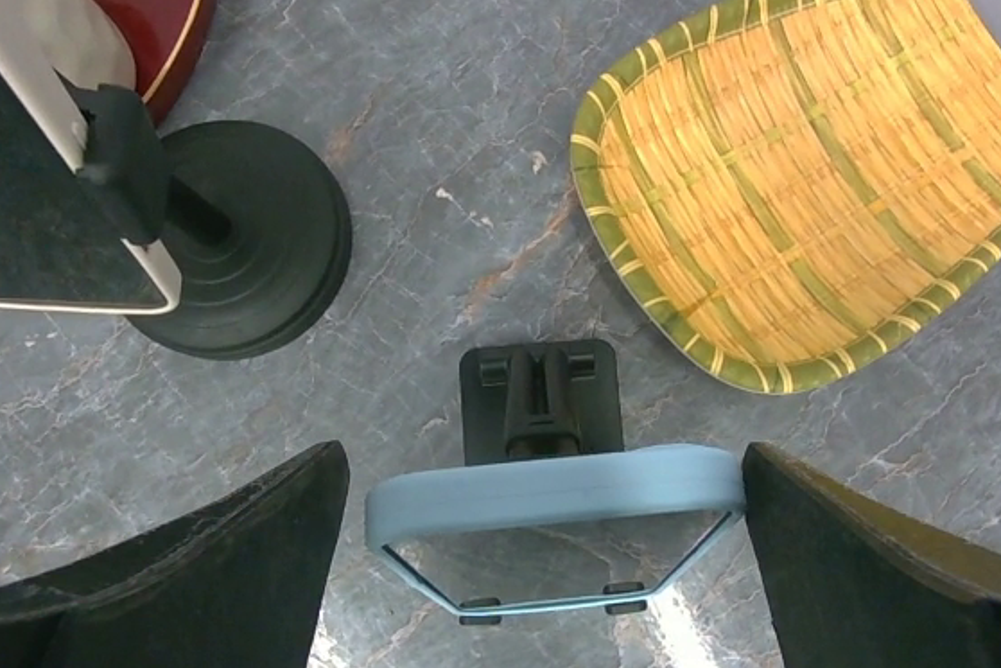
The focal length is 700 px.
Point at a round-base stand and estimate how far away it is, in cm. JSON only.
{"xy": [252, 243], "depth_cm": 30.8}
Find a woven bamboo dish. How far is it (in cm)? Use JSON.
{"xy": [824, 164], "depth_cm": 32.5}
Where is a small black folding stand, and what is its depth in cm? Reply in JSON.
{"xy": [540, 399], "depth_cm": 25.6}
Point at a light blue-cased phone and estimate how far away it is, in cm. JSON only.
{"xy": [555, 500], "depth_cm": 13.0}
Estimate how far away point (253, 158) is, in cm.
31.6
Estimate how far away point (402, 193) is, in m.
0.331
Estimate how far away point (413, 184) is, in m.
0.332
